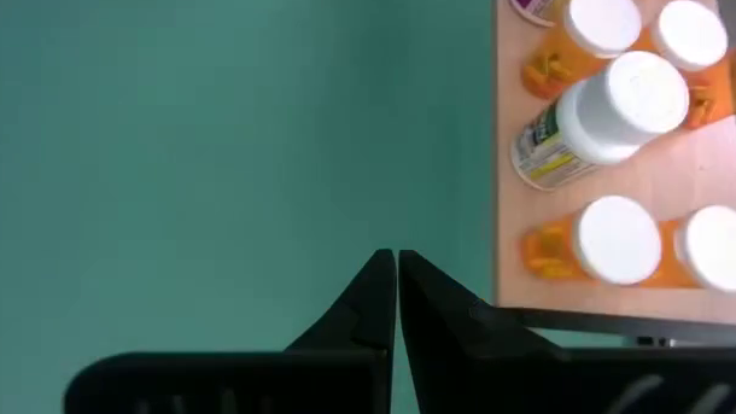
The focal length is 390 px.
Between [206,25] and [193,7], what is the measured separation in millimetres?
27

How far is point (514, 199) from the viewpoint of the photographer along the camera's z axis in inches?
10.50

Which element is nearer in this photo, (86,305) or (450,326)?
(450,326)

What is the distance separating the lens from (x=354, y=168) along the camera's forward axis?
409mm

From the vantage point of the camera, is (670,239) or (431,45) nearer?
(670,239)

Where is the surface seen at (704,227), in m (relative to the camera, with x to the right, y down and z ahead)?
(0.174, 0.011, 0.203)

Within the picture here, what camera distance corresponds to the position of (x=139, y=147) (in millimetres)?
384

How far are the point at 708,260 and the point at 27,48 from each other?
0.580 metres

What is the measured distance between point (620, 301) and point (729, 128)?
170mm

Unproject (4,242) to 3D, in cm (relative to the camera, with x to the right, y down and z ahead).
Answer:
(-32.7, 3.1, 35.0)

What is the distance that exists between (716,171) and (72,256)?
0.535 meters

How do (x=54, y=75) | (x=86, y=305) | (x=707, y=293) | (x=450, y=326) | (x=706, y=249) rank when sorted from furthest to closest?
1. (x=54, y=75)
2. (x=86, y=305)
3. (x=707, y=293)
4. (x=706, y=249)
5. (x=450, y=326)

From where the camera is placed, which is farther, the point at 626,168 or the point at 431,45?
the point at 431,45

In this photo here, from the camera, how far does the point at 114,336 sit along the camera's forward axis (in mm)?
346

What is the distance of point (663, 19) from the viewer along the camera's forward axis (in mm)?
230

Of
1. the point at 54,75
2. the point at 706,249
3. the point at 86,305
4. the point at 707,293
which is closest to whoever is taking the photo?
the point at 706,249

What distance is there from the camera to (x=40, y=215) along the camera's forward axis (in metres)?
0.359

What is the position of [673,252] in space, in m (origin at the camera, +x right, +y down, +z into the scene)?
(0.163, 0.024, 0.208)

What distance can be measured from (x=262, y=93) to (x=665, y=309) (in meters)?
0.393

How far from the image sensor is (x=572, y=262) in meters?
0.207

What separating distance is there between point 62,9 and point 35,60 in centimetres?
6.3

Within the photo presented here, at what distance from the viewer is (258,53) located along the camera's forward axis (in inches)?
16.64

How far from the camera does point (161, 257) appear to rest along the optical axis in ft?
1.198
